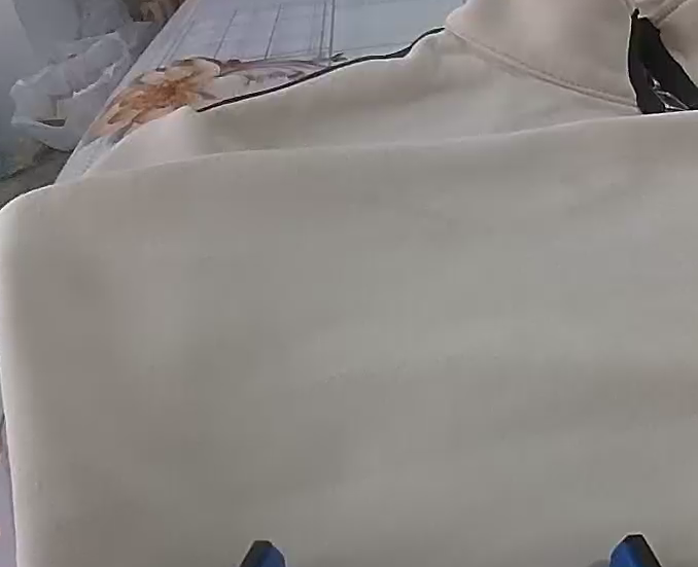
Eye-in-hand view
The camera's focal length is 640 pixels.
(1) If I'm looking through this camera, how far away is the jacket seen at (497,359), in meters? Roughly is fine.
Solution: 0.14 m
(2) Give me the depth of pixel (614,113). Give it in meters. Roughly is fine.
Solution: 0.23 m
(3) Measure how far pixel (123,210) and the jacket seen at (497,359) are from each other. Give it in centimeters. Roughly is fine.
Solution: 12 cm
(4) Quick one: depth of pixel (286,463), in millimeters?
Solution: 133 mm
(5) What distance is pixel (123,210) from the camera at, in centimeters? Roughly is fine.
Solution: 19 cm
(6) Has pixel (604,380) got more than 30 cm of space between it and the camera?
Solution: nope
